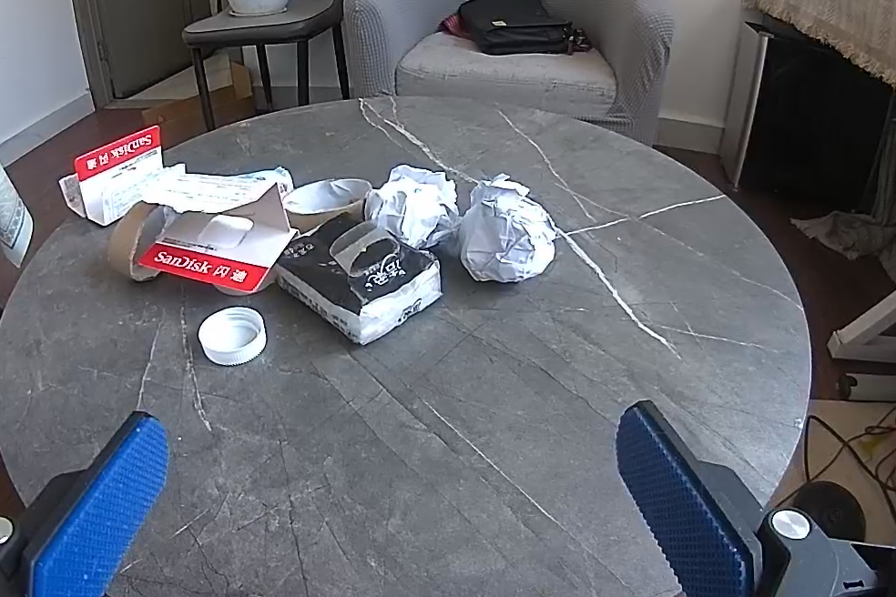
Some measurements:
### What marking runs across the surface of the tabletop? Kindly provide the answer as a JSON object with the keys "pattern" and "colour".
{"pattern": "marble-like veins", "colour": "white"}

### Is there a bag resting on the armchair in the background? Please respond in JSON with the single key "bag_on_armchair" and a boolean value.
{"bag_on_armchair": true}

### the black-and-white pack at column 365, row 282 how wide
5.1 centimetres

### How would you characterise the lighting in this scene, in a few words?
Bright, natural-looking daylight

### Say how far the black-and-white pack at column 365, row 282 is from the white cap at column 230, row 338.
6.9 centimetres

